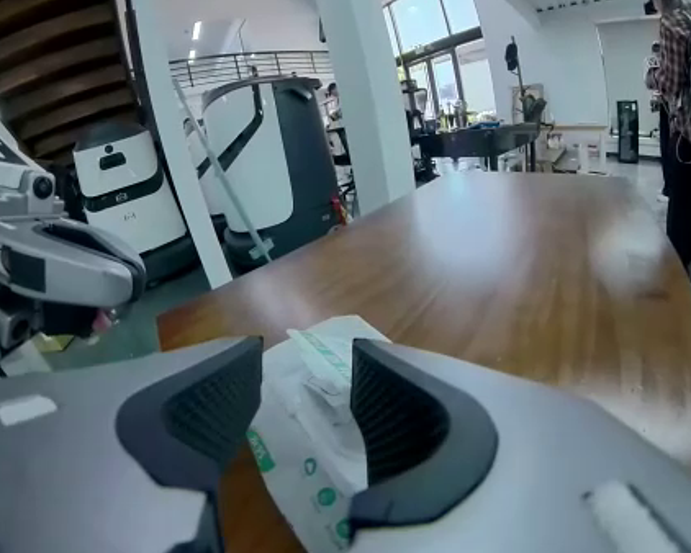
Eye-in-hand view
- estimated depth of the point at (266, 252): 109.0 cm
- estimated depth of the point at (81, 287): 8.2 cm
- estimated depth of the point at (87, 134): 79.8 cm
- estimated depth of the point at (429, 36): 435.0 cm
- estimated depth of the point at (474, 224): 44.7 cm
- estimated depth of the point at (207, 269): 94.7 cm
